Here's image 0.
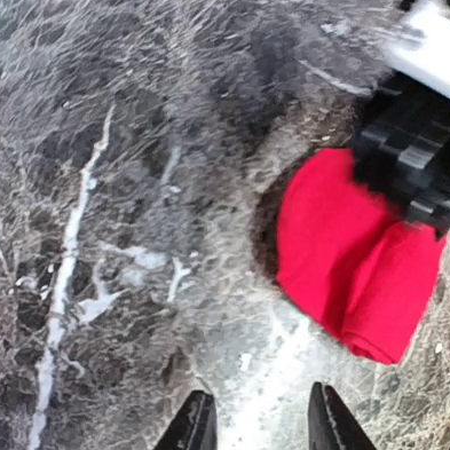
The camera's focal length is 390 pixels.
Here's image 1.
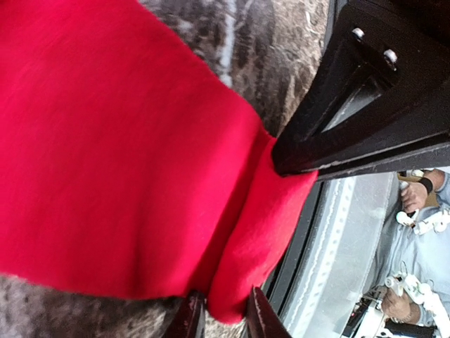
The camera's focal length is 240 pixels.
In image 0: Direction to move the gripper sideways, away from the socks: left.
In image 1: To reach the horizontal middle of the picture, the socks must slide right.
